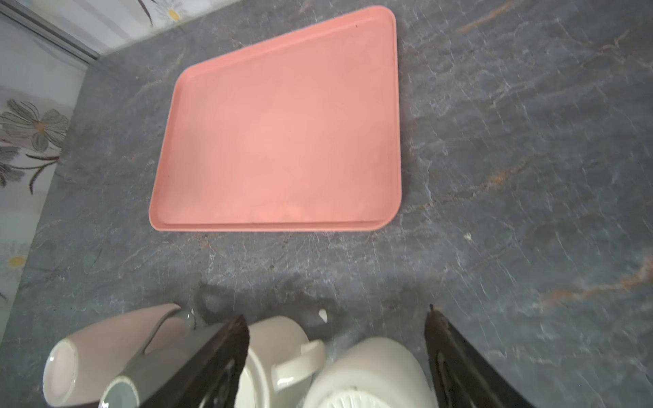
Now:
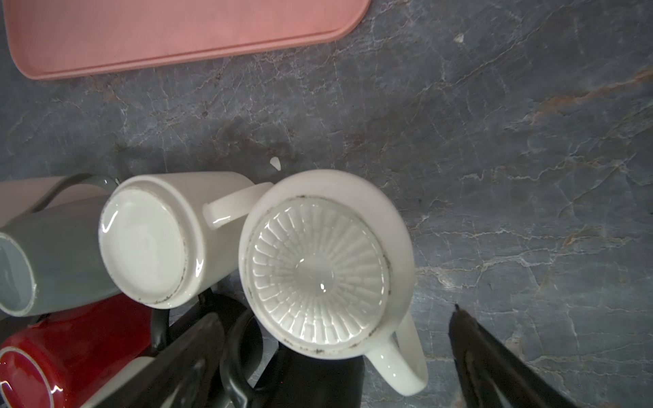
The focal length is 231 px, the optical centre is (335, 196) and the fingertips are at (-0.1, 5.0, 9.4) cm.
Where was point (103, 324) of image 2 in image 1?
out of view
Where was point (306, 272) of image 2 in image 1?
out of view
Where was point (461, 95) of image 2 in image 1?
[475, 279]
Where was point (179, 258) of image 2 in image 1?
out of view
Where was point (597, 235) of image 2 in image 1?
out of view
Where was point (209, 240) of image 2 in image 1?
[272, 402]
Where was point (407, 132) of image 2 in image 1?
[433, 304]
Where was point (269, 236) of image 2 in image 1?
out of view
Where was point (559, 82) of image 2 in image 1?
[556, 278]
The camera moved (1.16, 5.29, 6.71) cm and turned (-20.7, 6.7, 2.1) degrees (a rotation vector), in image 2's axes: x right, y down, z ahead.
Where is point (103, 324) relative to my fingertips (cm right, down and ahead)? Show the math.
Match in image 1: out of view, so can't triangulate
Estimated depth ≈ 21.1 cm
Right of the camera ≈ -21.3 cm
Down from the camera ≈ 11.1 cm
Offset = (right, down, depth) - fingertips = (-21.3, 11.1, 21.1) - (-0.1, 5.0, 9.4) = (-21.2, 6.1, 11.7) cm
If I closed now, would that point be between the fingertips? no
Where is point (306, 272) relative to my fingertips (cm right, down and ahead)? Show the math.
Match in image 1: out of view, so can't triangulate
Estimated depth ≈ 10.3 cm
Right of the camera ≈ -1.3 cm
Down from the camera ≈ 3.2 cm
Offset = (right, down, depth) - fingertips = (-1.3, 3.2, 10.3) - (-0.1, 5.0, 9.4) = (-1.2, -1.8, 0.9) cm
If I closed now, would that point be between the fingertips? no
